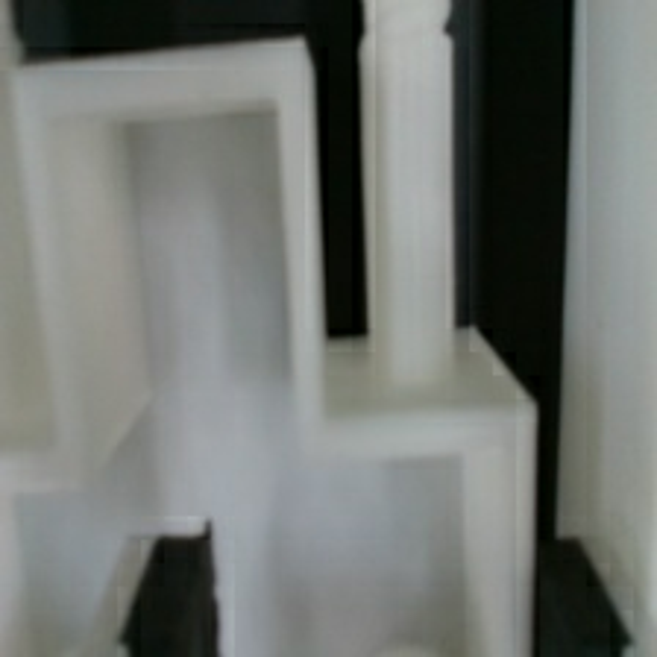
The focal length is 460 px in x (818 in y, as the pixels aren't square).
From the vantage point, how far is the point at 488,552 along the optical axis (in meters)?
0.087

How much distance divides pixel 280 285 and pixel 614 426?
0.064 m

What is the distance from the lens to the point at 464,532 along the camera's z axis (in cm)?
10.2

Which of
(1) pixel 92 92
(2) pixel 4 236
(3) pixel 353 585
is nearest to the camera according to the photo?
(1) pixel 92 92

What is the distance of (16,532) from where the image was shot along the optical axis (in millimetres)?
101

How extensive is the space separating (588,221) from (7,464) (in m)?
0.102

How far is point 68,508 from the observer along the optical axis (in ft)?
0.332

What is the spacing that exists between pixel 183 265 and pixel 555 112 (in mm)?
76

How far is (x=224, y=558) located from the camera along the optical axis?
0.103 m

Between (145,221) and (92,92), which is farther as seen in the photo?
(145,221)

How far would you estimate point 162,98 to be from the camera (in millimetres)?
64

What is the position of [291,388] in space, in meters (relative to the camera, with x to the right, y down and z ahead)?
(-0.009, 0.008, 0.098)

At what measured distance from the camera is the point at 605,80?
8.1 centimetres

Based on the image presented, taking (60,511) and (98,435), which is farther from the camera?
(60,511)

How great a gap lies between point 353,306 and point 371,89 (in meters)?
0.027

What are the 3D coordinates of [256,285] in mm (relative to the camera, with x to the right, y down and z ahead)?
(-16, -4, 96)

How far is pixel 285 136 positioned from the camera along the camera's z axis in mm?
65

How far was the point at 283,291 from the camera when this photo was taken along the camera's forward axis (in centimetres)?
9.6

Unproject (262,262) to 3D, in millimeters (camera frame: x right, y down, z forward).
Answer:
(-15, -7, 95)

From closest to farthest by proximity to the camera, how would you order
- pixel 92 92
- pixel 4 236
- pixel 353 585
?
1. pixel 92 92
2. pixel 4 236
3. pixel 353 585

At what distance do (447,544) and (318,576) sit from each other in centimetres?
2.9

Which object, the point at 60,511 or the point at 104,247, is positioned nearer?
the point at 104,247
